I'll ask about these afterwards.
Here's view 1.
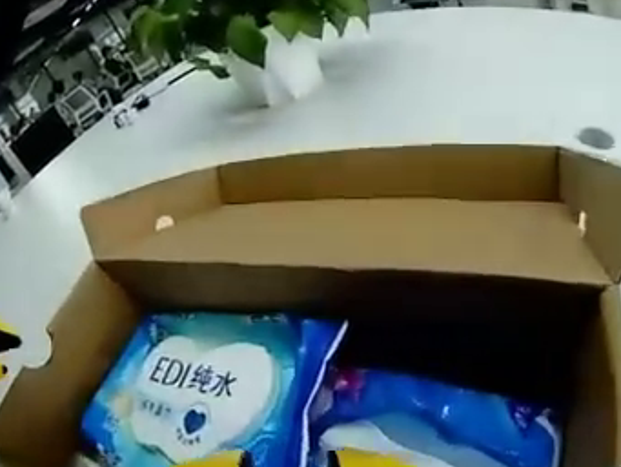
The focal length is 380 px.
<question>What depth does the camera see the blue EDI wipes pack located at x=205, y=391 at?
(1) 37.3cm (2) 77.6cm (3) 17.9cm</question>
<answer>3</answer>
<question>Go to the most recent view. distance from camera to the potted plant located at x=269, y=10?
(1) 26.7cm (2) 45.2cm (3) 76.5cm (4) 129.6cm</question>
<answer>2</answer>
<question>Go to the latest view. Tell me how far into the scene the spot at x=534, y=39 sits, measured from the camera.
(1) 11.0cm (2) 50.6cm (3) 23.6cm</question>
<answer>2</answer>
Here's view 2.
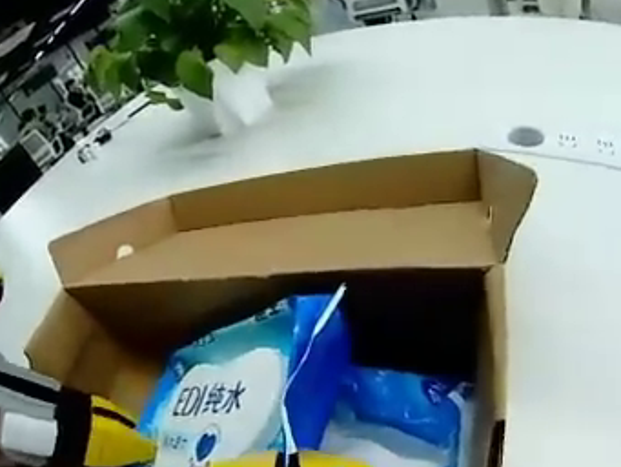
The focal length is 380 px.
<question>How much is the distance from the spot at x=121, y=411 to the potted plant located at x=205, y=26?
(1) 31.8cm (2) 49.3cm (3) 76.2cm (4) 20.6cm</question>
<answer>2</answer>
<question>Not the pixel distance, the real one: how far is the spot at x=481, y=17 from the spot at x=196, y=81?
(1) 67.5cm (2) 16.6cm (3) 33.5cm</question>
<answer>1</answer>
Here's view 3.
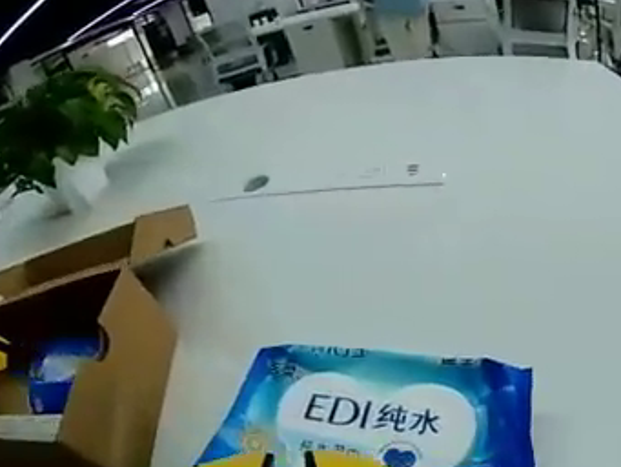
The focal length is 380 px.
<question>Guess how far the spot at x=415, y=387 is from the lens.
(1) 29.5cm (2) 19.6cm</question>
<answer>2</answer>
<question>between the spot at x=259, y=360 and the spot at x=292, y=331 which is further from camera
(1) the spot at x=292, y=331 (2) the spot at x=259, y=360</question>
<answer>1</answer>
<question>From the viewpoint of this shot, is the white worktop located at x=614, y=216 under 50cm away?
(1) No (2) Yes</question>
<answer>2</answer>
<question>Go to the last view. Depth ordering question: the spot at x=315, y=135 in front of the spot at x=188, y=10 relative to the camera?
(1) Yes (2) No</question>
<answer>1</answer>
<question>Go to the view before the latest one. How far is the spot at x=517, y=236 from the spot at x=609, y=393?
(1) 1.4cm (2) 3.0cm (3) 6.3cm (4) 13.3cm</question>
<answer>4</answer>
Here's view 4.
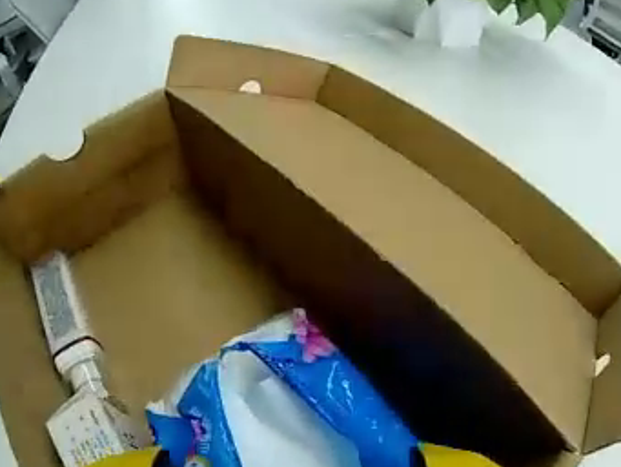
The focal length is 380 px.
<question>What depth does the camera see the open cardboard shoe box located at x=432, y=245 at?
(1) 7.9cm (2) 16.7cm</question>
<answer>2</answer>
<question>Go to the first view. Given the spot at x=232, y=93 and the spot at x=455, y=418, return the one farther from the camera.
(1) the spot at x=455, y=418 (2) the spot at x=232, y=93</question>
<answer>2</answer>
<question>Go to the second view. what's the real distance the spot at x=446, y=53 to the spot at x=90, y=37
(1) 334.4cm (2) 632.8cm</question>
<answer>2</answer>
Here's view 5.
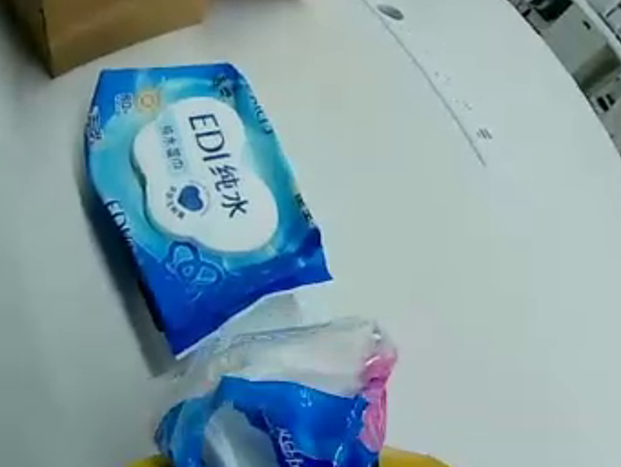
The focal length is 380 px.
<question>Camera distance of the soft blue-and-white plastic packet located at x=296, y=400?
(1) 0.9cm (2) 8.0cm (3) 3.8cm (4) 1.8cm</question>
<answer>2</answer>
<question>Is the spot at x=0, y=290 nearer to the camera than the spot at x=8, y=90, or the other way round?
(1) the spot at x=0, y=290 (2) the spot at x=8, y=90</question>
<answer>1</answer>
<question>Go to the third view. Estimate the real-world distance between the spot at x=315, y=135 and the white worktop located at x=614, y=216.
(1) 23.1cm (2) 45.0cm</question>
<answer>2</answer>
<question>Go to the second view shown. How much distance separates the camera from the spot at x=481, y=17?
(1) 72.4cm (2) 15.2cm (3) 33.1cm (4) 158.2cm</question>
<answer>1</answer>
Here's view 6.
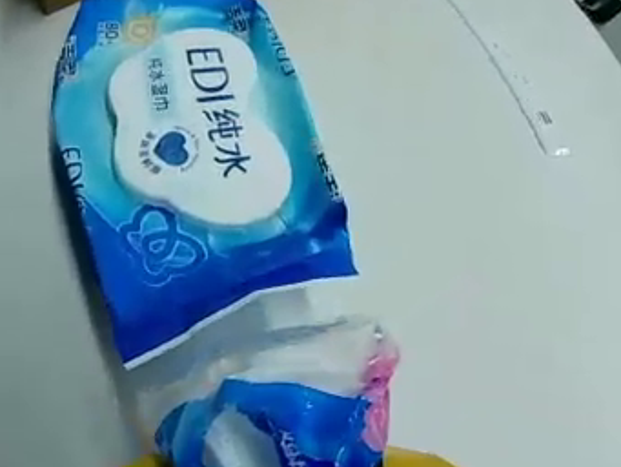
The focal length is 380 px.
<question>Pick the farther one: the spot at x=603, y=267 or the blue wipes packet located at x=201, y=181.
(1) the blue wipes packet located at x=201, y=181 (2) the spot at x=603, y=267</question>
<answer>2</answer>
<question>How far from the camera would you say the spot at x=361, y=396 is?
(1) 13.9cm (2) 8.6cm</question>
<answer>2</answer>
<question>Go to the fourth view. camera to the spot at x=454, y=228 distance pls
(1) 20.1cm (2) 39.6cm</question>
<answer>1</answer>
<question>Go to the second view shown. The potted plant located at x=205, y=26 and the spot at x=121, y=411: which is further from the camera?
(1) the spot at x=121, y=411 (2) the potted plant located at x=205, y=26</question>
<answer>2</answer>
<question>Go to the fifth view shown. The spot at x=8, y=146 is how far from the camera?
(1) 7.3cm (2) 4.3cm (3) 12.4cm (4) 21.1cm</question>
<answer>4</answer>
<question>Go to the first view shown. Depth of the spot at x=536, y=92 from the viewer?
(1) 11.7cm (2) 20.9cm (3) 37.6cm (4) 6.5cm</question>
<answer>3</answer>
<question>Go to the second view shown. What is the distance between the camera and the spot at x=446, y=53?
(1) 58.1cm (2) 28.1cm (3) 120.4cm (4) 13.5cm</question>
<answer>1</answer>
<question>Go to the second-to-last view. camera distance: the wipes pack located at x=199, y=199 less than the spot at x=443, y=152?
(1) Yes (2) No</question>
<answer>1</answer>
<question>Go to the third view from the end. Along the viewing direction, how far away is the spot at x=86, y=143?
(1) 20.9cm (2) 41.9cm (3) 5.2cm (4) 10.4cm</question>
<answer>1</answer>
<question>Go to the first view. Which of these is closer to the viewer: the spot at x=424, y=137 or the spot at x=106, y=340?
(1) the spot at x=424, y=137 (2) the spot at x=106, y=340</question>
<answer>2</answer>
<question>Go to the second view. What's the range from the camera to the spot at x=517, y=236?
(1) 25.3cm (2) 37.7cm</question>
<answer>1</answer>
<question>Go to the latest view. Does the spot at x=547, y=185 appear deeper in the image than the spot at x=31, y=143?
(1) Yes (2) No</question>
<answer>1</answer>
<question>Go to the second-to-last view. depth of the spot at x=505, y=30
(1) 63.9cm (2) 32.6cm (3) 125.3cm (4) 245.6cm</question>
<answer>1</answer>
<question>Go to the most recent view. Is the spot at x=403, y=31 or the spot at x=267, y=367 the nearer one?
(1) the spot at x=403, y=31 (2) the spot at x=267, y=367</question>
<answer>2</answer>
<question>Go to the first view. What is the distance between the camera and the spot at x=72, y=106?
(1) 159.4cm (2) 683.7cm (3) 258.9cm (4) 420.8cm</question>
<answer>4</answer>
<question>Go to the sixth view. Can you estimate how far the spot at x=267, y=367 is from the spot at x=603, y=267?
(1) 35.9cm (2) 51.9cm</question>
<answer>1</answer>
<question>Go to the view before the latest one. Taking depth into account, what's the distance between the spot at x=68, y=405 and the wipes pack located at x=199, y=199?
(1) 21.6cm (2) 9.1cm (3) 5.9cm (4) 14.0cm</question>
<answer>4</answer>
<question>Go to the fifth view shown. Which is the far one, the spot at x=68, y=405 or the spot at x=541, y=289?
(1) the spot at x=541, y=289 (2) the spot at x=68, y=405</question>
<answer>1</answer>
